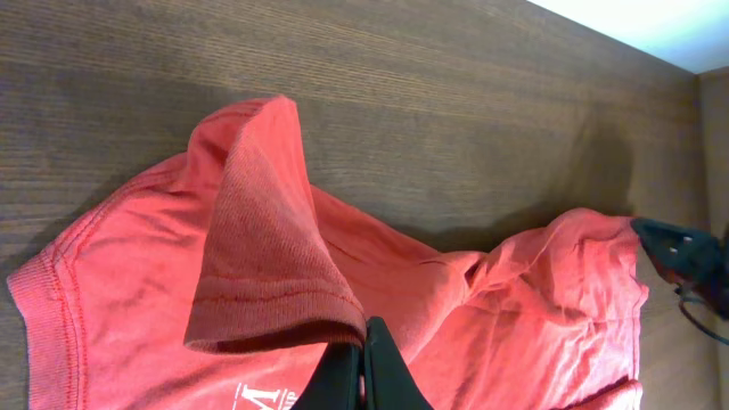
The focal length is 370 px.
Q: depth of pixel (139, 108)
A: 20.9 cm
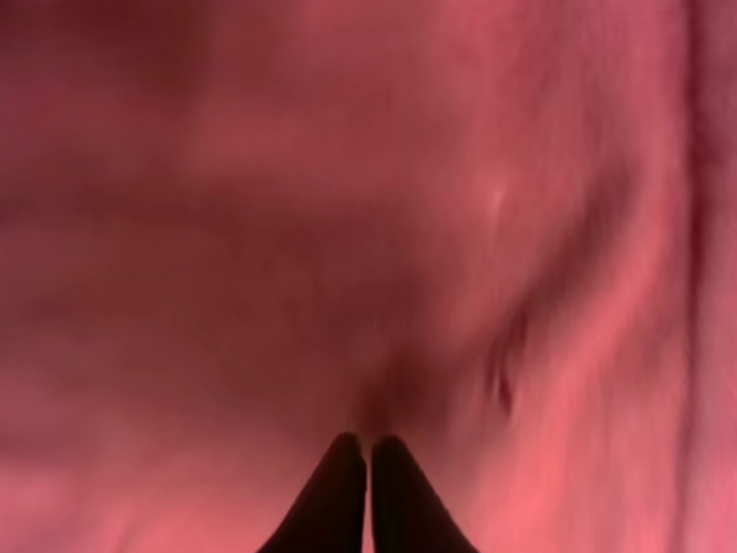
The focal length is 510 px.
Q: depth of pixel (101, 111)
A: 9.9 cm
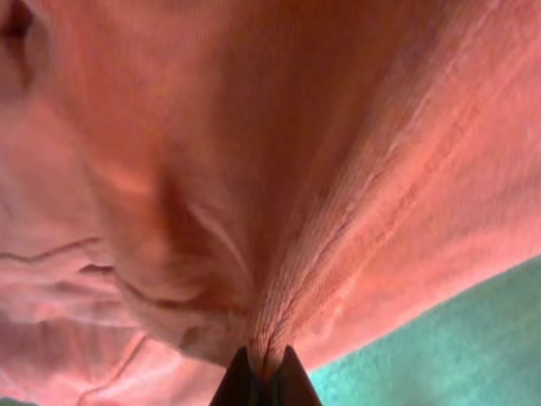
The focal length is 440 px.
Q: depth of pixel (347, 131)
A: 11.1 cm
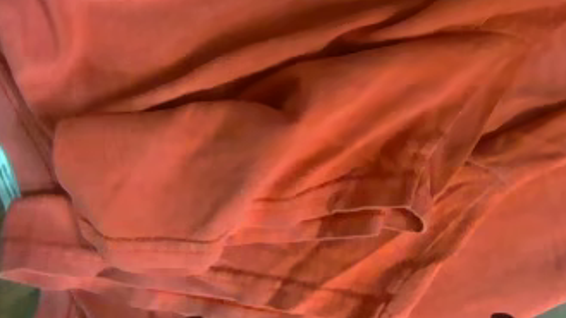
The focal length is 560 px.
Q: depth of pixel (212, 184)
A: 24.8 cm
